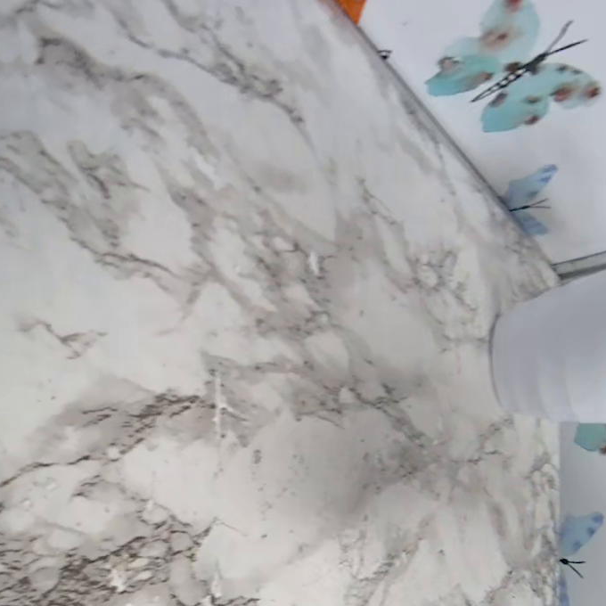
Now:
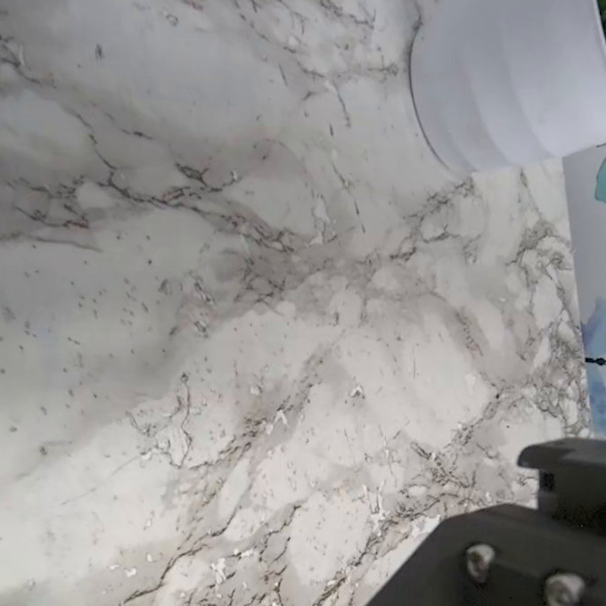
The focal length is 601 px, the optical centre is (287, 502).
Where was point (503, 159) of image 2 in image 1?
[542, 413]
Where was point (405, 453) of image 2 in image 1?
[459, 600]
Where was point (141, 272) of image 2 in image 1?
[358, 446]
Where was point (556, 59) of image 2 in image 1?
[596, 366]
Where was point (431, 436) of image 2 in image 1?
[473, 592]
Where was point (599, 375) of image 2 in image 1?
[563, 572]
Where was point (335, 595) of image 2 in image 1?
out of view
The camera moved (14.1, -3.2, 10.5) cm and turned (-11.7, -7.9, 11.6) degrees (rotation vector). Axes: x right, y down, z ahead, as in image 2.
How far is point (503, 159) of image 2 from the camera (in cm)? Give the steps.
In image 1: (542, 413)
Lens distortion: small, but non-square pixels can throw off triangulation
Depth by eye ~ 38.8 cm
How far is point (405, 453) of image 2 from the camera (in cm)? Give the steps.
In image 1: (459, 600)
Lens distortion: small, but non-square pixels can throw off triangulation
Depth by eye ~ 37.9 cm
